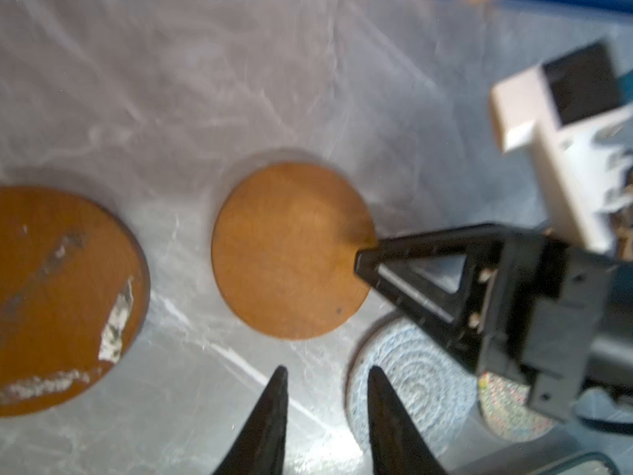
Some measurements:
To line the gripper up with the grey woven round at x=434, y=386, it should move 83 mm to the right and 109 mm down.
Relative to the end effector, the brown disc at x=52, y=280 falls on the left.
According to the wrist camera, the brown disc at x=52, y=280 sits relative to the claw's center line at 1 mm up.
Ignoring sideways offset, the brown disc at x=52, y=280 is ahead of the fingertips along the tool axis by 56 mm.
